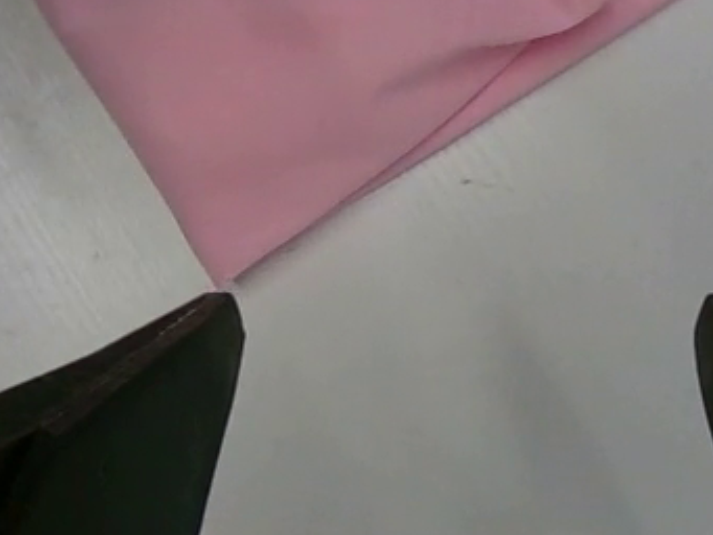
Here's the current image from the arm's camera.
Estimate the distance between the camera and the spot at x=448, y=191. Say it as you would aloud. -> Thirty centimetres
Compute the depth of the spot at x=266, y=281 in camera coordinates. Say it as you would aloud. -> Thirty centimetres
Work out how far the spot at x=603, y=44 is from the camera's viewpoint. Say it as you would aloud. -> Twenty-nine centimetres
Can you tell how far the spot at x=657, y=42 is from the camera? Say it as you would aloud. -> Thirty centimetres
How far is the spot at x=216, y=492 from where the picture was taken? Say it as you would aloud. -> Thirty-one centimetres
